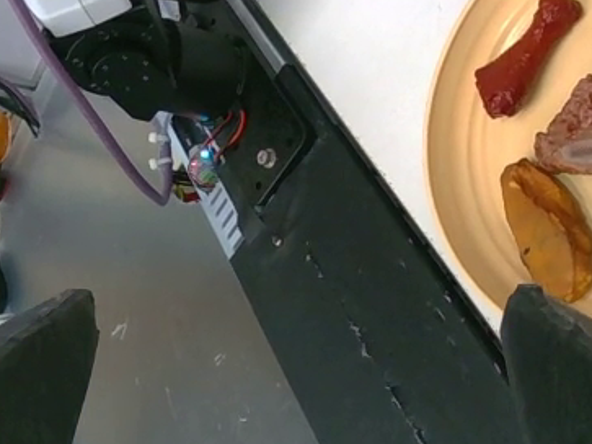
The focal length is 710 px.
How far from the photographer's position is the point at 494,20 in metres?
0.34

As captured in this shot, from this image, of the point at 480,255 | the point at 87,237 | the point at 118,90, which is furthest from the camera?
the point at 87,237

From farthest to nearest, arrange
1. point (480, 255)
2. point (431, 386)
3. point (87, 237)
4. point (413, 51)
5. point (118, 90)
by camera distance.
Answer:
point (87, 237) → point (118, 90) → point (413, 51) → point (431, 386) → point (480, 255)

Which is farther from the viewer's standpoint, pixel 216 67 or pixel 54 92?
pixel 54 92

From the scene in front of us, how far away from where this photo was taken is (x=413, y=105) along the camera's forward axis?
0.40 metres

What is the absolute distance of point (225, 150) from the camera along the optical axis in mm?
516

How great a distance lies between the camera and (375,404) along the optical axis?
398mm

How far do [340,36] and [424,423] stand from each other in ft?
0.79

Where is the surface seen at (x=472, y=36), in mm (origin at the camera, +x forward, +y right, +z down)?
(345, 87, -91)

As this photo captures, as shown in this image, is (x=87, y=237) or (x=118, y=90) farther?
(x=87, y=237)

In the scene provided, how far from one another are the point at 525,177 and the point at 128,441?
0.42 m

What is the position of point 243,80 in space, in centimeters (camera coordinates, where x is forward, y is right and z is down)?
(50.1, -3.7, -10.0)

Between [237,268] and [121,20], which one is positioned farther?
[237,268]

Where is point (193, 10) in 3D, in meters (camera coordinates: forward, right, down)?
(0.549, -0.080, -0.165)

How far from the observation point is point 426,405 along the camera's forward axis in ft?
1.22

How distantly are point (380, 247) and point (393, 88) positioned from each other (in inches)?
3.63

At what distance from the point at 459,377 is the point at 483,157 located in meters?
0.11

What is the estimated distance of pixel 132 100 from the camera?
0.47 m

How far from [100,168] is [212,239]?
7.88 inches

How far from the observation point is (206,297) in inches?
20.77

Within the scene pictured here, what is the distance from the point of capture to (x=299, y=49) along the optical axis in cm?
47.3

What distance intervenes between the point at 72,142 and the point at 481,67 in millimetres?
501

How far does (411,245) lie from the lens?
0.39 m
